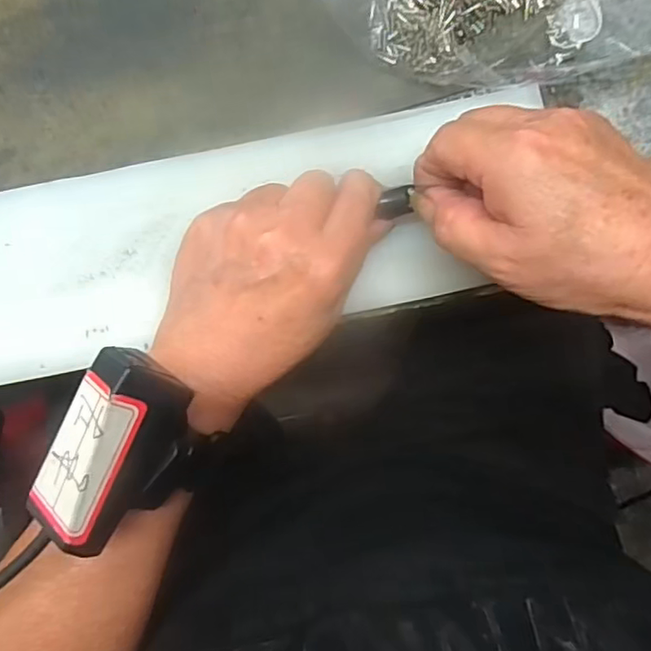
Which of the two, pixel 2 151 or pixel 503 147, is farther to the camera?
pixel 2 151

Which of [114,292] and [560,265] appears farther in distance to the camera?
[114,292]

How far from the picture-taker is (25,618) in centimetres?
21.3

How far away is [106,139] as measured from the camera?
11.06 inches

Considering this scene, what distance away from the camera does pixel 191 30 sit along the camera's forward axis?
28.8 centimetres

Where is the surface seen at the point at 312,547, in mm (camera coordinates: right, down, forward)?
(-8, 98, 264)

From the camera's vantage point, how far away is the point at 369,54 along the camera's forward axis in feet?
0.981

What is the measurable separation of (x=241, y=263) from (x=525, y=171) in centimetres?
10.7

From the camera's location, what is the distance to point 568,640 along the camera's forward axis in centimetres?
20.7

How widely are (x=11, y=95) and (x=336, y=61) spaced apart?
0.169 metres

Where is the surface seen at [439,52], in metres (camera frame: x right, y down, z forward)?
(0.055, -0.139, 0.302)

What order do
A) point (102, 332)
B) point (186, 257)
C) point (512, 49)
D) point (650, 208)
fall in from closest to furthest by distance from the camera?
point (650, 208) → point (186, 257) → point (102, 332) → point (512, 49)

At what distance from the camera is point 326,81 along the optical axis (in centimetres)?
29.8

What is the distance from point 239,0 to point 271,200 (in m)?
0.132

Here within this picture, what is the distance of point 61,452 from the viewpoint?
0.632ft

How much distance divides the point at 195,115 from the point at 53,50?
0.271 feet

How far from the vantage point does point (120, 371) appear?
0.610 feet

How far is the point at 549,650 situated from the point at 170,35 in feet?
1.004

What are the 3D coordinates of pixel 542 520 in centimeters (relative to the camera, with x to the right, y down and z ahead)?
(9.8, 9.1, 30.0)

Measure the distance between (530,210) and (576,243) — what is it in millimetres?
18

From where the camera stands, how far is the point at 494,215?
0.225 meters

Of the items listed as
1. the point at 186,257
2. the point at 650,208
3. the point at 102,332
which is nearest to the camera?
the point at 650,208
